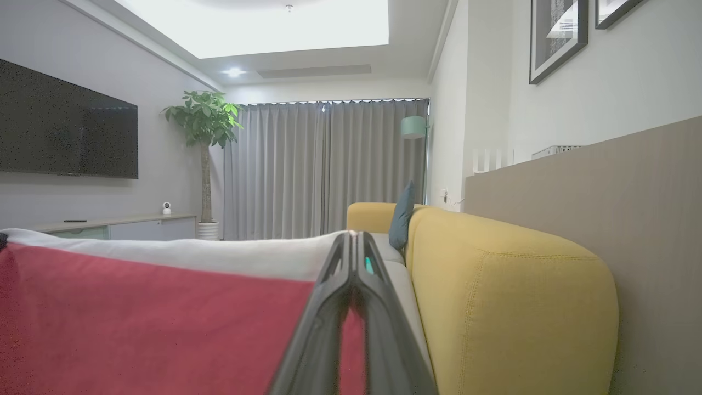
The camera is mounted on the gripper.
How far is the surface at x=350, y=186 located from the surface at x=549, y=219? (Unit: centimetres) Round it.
324
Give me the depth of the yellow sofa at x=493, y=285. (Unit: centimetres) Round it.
52
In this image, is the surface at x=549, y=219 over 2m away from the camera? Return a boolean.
false
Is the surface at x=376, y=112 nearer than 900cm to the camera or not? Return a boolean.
true
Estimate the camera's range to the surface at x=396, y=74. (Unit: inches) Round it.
142
